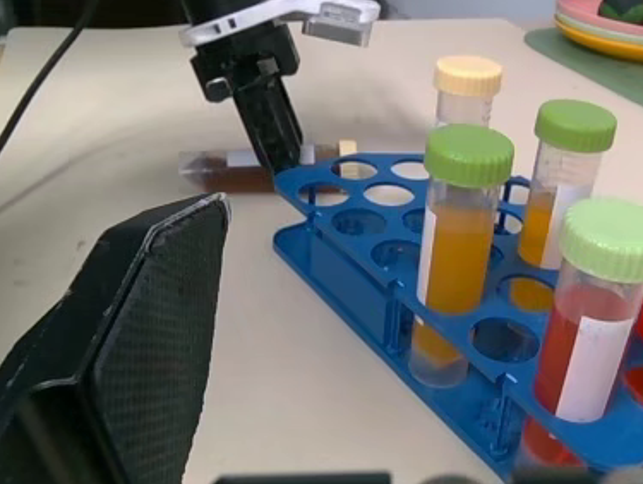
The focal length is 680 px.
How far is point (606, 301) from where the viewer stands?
0.203m

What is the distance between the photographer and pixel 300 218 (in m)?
0.420

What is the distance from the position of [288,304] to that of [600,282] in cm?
18.4

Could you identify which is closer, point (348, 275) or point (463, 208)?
point (463, 208)

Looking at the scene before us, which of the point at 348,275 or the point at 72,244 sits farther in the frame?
the point at 72,244

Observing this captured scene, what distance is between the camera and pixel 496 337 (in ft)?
0.919

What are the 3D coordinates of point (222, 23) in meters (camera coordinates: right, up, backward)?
(-0.054, 0.122, -0.376)

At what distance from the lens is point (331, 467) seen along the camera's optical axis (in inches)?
10.66

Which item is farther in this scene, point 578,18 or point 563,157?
point 578,18

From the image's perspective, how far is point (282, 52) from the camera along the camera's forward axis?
15.62 inches

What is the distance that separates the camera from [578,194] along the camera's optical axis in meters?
0.287

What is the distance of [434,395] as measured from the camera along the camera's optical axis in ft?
0.968

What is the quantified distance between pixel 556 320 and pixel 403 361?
0.101m

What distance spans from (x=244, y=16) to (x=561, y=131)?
190mm

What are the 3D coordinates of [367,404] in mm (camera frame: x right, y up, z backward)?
(21, -70, -298)

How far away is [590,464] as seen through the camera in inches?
8.62

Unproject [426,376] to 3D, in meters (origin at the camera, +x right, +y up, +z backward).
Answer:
(0.047, -0.059, -0.299)

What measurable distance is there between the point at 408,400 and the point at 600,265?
12.9 cm

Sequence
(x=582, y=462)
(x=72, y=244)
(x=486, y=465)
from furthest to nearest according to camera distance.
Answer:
(x=72, y=244), (x=486, y=465), (x=582, y=462)

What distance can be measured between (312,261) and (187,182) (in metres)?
0.146

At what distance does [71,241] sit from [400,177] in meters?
0.189

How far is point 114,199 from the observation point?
43.6 cm

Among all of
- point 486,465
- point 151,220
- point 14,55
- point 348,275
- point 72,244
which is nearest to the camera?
point 151,220
